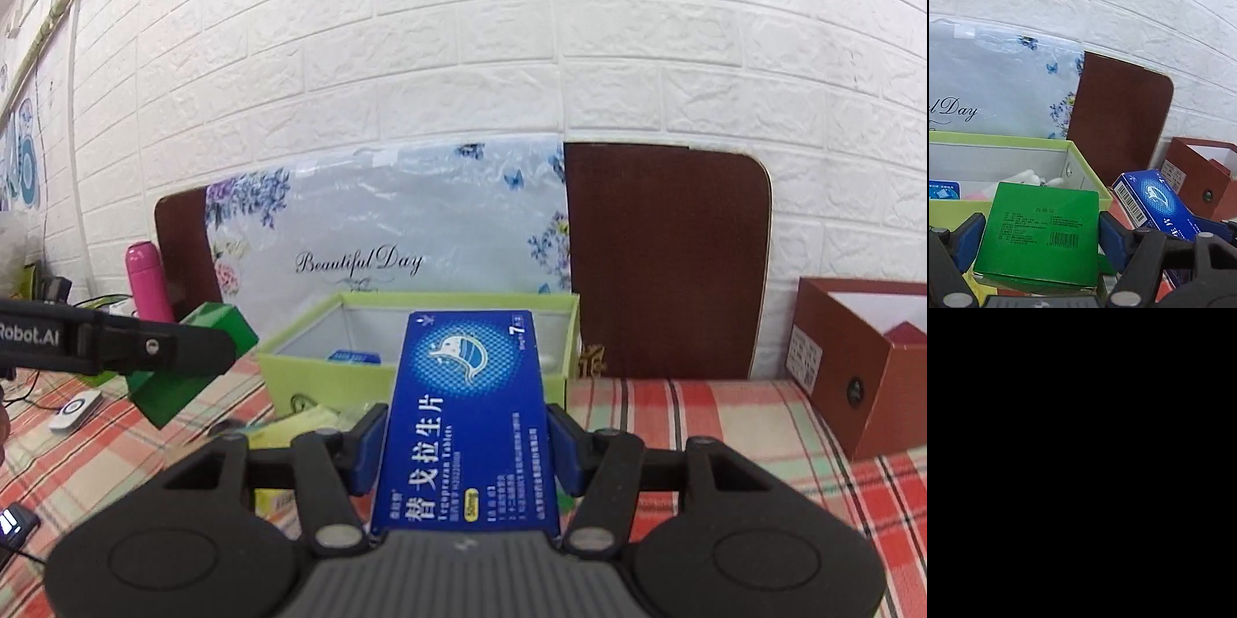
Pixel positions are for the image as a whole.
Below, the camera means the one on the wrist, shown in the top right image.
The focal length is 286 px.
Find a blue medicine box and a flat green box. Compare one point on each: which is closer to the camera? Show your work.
Blue medicine box: at (1151, 199), depth ≈ 21.6 cm
Flat green box: at (1041, 233), depth ≈ 13.2 cm
Depths: 13.2 < 21.6
Answer: flat green box
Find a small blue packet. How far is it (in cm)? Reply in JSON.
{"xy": [939, 189], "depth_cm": 34.3}
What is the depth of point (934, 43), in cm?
35.3
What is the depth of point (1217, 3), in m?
0.472
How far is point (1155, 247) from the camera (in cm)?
8.6
